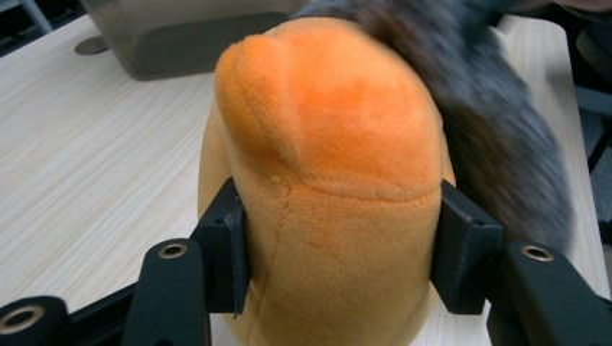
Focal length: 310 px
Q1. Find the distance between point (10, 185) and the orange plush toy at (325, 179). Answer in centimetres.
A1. Approx. 29.0 cm

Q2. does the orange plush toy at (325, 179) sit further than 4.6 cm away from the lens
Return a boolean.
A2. True

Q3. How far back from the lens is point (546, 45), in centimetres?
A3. Approx. 34.8 cm

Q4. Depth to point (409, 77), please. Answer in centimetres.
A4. Approx. 8.0 cm

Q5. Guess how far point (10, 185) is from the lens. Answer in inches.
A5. Approx. 9.5 in

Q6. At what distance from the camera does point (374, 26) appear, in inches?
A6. Approx. 3.3 in

